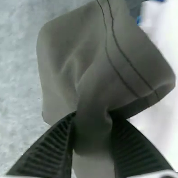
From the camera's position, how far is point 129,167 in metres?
0.086

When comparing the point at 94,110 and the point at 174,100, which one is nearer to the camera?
the point at 94,110

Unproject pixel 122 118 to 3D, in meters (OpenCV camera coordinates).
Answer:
(0.021, 0.018, 0.124)

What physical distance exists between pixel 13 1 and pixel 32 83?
0.102m

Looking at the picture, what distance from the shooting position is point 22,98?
29.4 centimetres

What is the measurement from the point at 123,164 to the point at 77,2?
0.192 meters

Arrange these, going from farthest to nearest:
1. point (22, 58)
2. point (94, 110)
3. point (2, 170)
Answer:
point (2, 170), point (22, 58), point (94, 110)

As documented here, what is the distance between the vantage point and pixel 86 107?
12.1cm

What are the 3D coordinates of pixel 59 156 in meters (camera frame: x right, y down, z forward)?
(-0.013, 0.031, 0.094)

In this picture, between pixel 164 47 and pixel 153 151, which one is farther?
pixel 164 47

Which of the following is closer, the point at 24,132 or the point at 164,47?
the point at 164,47

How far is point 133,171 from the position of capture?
3.30 inches

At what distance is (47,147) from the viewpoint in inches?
3.87

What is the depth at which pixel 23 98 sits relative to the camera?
29.4 centimetres

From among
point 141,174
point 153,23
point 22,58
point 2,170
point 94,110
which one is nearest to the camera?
point 141,174

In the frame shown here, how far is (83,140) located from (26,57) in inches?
6.84

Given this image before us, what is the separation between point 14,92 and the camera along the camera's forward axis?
29.3cm

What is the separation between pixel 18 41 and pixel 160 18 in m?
0.176

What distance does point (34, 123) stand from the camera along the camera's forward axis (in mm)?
302

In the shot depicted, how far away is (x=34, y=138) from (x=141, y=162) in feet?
0.819

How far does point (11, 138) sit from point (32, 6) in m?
0.198

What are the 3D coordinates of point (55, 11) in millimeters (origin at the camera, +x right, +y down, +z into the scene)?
(-38, -89, 237)

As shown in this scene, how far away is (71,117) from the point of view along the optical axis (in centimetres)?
12.5
